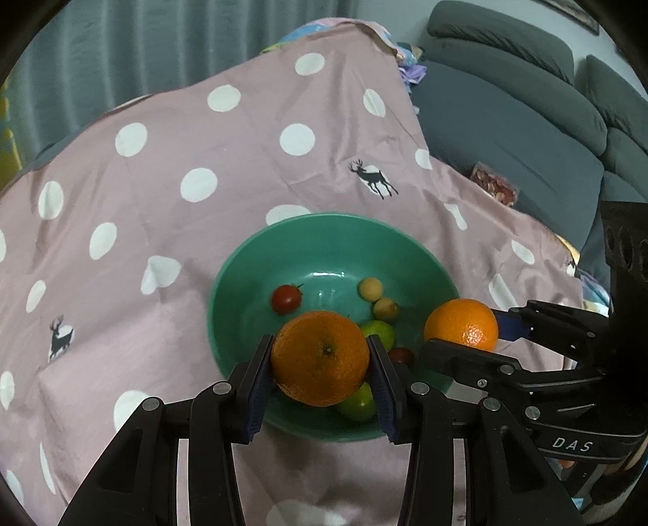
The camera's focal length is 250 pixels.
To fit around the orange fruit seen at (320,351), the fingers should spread 40 mm.
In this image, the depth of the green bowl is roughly 275 mm.
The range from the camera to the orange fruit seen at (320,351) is 92 mm.
